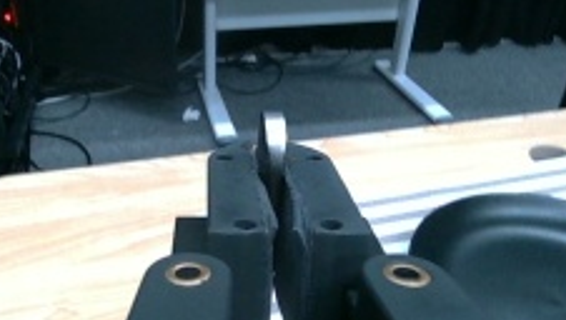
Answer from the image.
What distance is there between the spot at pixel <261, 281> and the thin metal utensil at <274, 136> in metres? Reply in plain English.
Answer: Close to 0.04 m.
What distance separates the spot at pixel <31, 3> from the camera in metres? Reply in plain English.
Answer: Roughly 1.73 m.
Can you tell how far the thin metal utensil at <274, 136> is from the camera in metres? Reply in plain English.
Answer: I'd estimate 0.11 m.
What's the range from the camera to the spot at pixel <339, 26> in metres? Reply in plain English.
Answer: Its depth is about 2.31 m.
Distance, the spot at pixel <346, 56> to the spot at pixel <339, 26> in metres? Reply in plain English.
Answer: About 0.13 m apart.
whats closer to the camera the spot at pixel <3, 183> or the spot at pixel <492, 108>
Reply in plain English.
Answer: The spot at pixel <3, 183>, I think.
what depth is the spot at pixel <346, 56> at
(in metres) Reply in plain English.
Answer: Depth: 2.33 m.
